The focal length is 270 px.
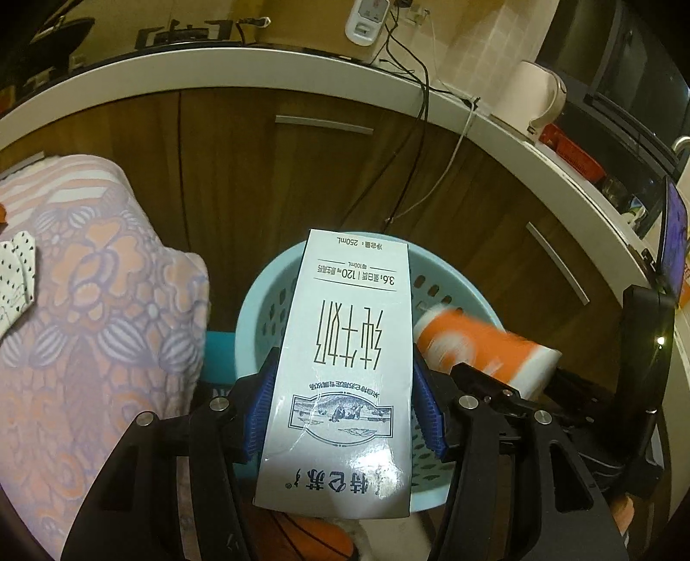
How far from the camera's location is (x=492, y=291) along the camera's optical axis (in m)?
0.393

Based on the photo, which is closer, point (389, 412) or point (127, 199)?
point (389, 412)

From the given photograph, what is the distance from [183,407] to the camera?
12.6 centimetres

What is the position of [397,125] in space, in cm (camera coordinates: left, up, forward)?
(-7.9, 24.3, 34.2)

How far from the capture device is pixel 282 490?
2.64 inches

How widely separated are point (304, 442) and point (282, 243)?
432mm

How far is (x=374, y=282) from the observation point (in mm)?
123

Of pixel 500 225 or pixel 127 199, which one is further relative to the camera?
pixel 500 225

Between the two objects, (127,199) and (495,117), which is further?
(495,117)

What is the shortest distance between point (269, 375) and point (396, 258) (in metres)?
0.083

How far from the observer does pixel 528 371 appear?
141 millimetres

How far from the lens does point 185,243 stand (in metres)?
0.392

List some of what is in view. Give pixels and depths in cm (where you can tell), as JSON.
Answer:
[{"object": "white milk carton", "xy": [354, 311], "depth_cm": 11.3}, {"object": "light blue perforated basket", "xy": [268, 281], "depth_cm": 21.1}, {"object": "pale kettle", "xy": [539, 99]}, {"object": "pink flowered cloth", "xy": [108, 302]}, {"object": "cup", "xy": [475, 345], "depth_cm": 17.9}]

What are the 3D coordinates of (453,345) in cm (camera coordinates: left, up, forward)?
(-8.4, -4.6, 19.0)

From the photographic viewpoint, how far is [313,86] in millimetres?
255

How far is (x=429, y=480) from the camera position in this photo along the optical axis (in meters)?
0.169

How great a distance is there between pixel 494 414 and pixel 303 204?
41.3 cm

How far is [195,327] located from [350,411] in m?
0.124
